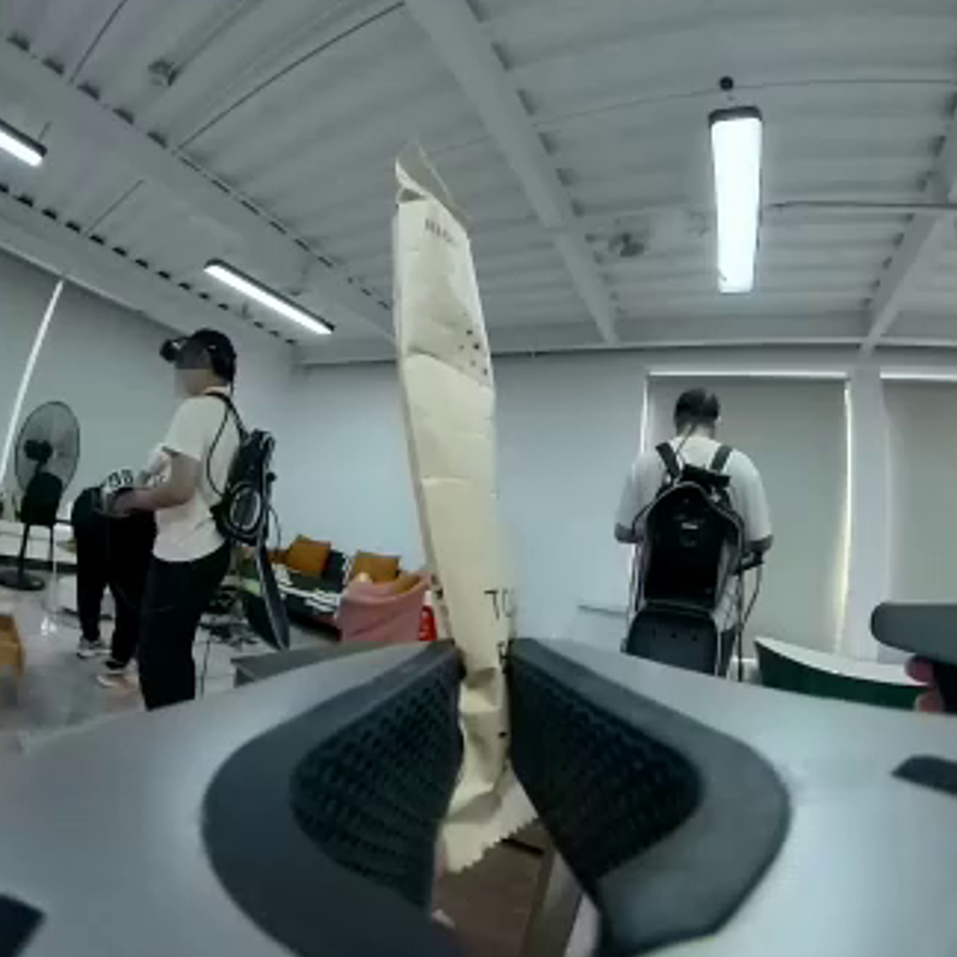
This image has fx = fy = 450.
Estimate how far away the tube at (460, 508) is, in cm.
12.0
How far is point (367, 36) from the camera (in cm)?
142.3
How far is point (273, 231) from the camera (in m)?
2.78
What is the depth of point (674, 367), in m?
3.49
